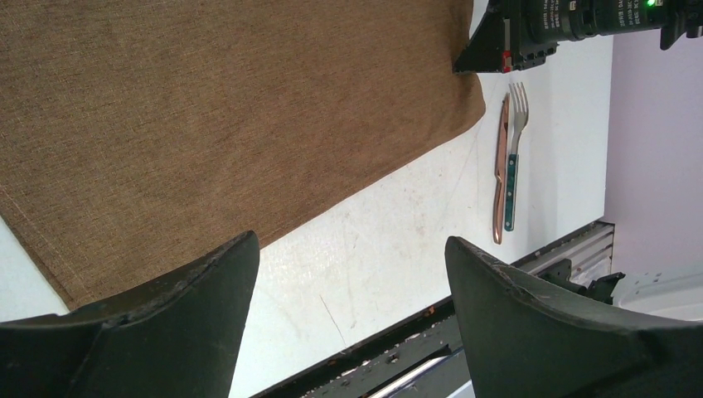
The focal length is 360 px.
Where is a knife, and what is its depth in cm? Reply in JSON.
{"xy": [501, 152], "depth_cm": 51.3}
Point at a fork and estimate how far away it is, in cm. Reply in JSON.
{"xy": [518, 94], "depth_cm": 52.0}
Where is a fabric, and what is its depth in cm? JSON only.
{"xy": [203, 116], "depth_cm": 27.8}
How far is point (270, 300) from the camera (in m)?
0.332
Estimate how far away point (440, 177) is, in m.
0.446
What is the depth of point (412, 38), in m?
0.390
